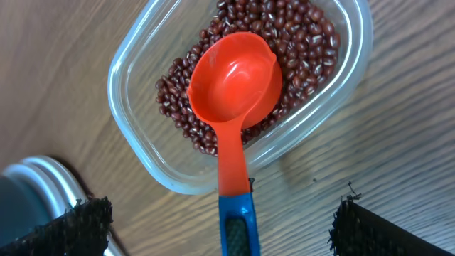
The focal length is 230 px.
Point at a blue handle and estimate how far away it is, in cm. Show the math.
Location: (237, 213)
Endpoints: (219, 227), (255, 224)
Span in pixels = sqrt((255 - 219)**2 + (227 - 224)**2) = 36 px
Real span ~ 2.0 cm
Depth = focal length * real span / span in pixels = 230 * 2.0 / 36 = 12.8 cm
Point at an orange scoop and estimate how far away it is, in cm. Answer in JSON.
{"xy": [234, 89], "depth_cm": 16.6}
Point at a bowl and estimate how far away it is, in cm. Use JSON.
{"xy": [168, 168], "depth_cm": 16.2}
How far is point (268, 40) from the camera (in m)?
0.16
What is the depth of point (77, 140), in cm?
30.2
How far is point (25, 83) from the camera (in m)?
0.33
